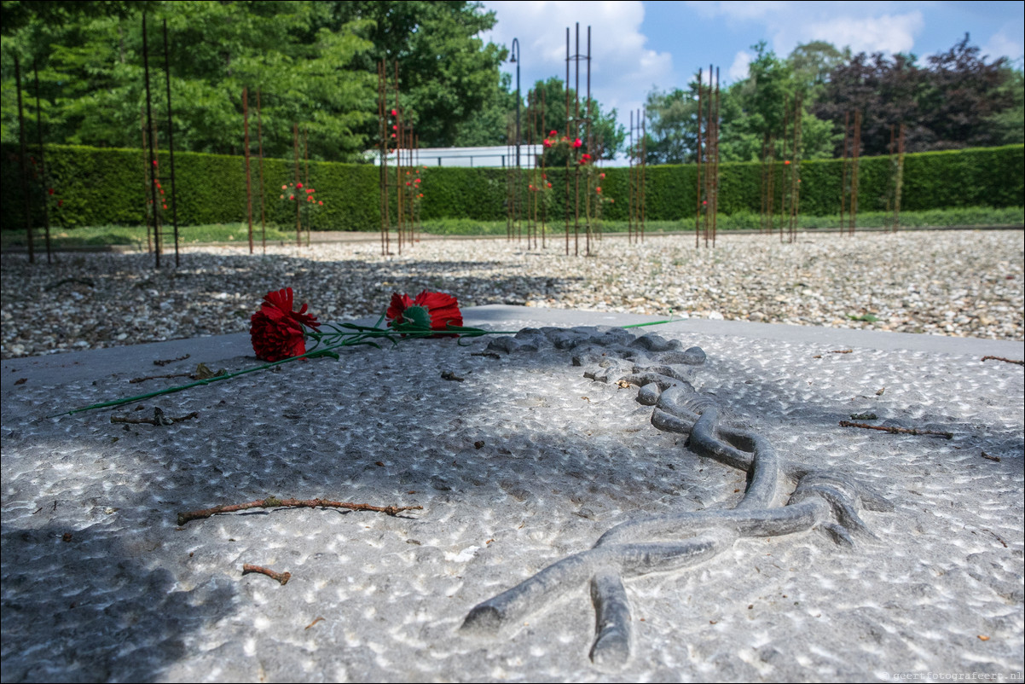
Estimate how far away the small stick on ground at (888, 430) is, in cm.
179.8
